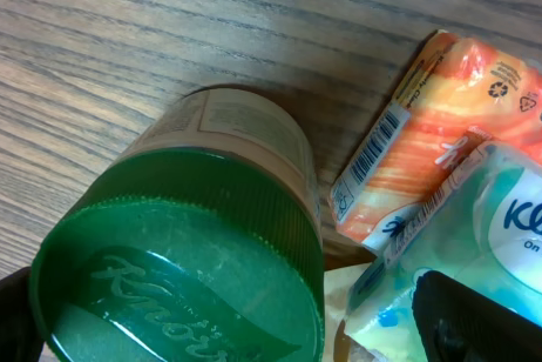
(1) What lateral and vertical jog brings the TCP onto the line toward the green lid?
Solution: 1.1cm to the left / 1.7cm up.
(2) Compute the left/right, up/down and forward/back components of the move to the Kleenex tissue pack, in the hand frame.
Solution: 7.3cm to the right / 1.0cm up / 1.0cm forward.
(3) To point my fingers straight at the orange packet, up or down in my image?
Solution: Up.
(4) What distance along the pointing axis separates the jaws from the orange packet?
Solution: Approx. 3.4cm.
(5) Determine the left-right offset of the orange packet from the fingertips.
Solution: 6.9cm to the right.
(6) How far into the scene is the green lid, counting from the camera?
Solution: Approx. 7.5cm.
